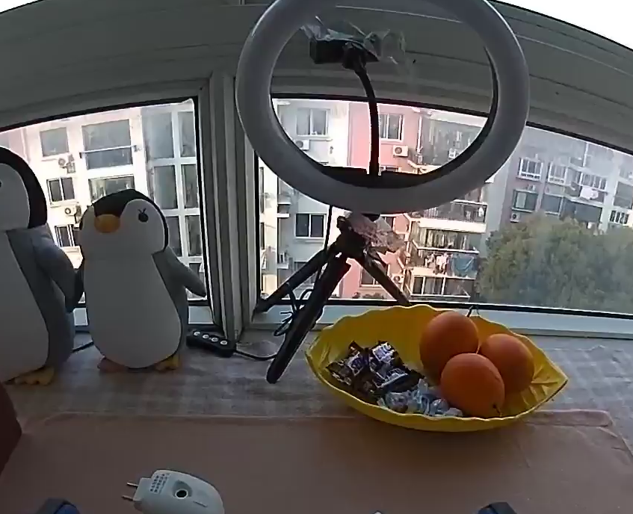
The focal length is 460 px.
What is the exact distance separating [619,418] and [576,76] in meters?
0.420

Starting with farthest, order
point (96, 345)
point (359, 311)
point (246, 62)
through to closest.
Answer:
point (359, 311), point (96, 345), point (246, 62)

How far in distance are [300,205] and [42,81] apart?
354 mm

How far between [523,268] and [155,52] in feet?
1.872

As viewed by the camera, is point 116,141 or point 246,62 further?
point 116,141

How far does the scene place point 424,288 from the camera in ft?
2.147

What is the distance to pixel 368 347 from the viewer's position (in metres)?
0.496

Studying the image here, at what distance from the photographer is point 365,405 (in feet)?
1.329

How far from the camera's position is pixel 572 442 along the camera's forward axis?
425 millimetres

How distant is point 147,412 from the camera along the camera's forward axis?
44.1 centimetres

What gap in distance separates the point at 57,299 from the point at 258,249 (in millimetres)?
258

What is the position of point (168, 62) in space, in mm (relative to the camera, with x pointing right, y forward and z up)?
(-148, 445, 216)

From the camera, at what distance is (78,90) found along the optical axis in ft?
1.476

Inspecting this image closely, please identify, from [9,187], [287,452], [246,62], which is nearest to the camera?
[246,62]

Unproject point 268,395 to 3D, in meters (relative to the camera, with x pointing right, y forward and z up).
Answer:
(-0.052, 0.480, -0.150)

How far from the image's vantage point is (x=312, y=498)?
353 mm

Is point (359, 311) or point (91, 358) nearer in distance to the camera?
point (91, 358)

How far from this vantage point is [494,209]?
61.5 centimetres

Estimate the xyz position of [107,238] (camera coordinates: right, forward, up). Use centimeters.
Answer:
(-21.7, 45.3, 2.7)

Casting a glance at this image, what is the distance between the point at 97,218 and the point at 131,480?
0.887ft

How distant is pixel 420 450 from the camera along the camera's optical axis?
41.3 centimetres

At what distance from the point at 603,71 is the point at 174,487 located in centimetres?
64.6

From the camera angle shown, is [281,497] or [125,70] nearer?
[281,497]
